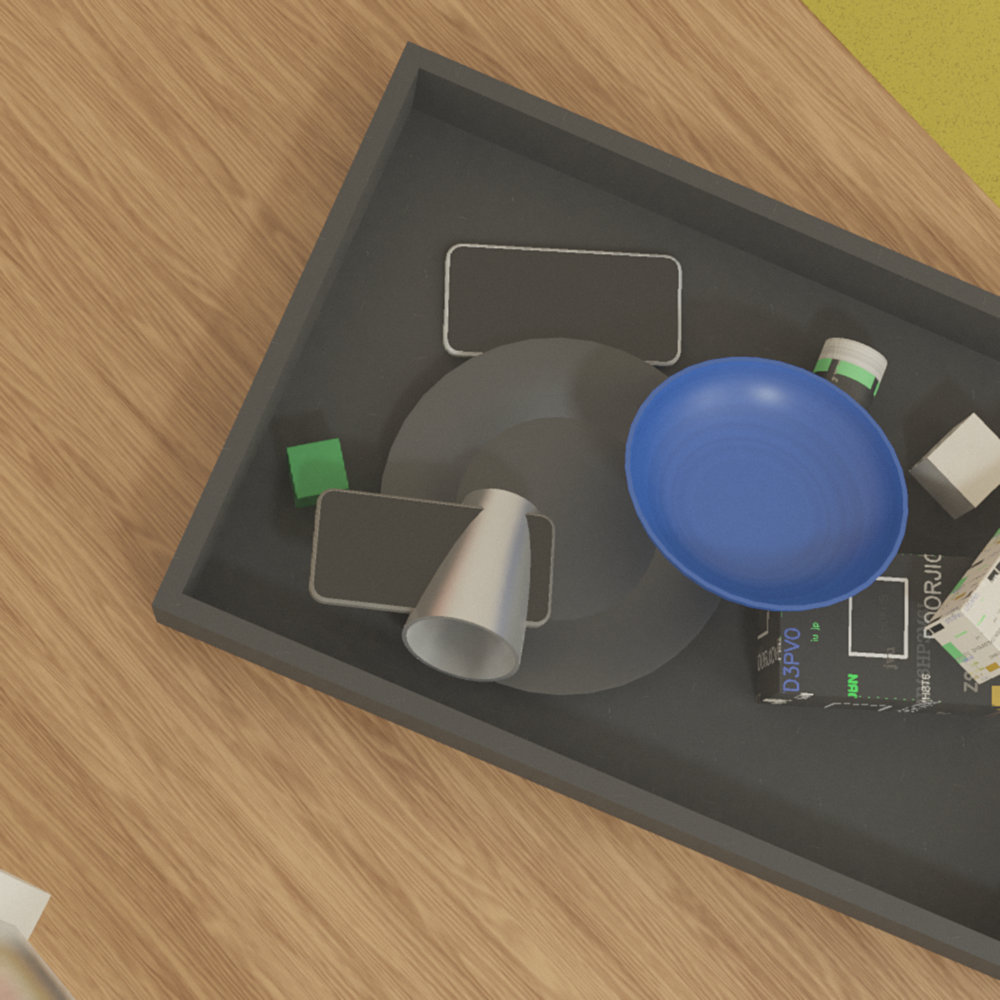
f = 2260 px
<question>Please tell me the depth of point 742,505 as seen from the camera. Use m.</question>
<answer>1.43</answer>
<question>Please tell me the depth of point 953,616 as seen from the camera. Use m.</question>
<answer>1.37</answer>
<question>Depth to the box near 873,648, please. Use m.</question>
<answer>1.42</answer>
